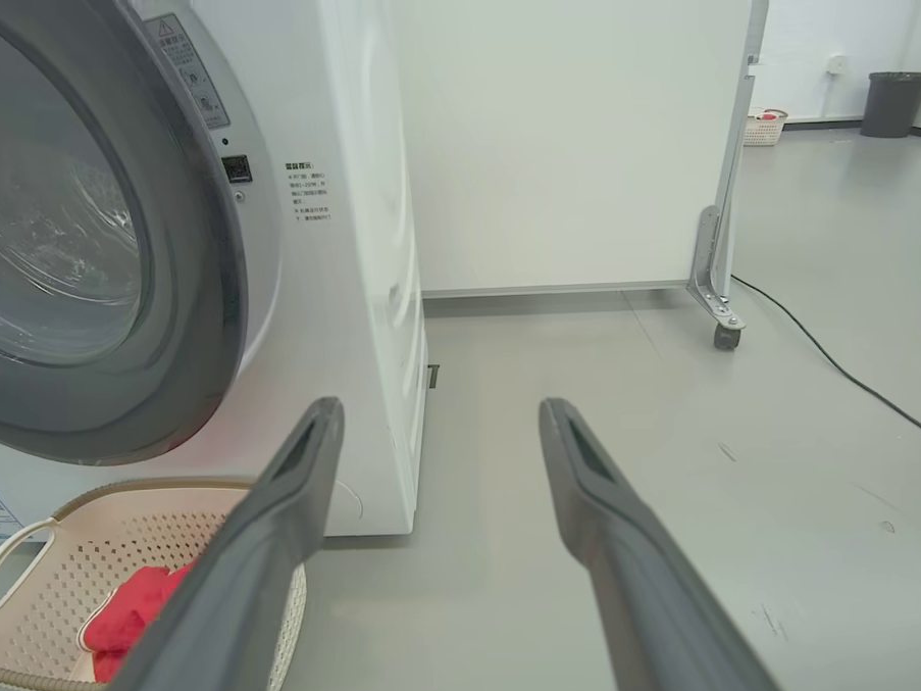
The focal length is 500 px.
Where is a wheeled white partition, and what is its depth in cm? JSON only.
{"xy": [564, 144], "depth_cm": 87.4}
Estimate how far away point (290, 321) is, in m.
0.430
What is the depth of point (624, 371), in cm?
87.6
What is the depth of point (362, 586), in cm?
55.9
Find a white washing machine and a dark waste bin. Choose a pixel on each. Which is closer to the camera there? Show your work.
White washing machine: pixel (370, 256), depth ≈ 41.6 cm
Dark waste bin: pixel (890, 102), depth ≈ 221.9 cm
Comparison: 41.6 < 221.9
Closer: white washing machine
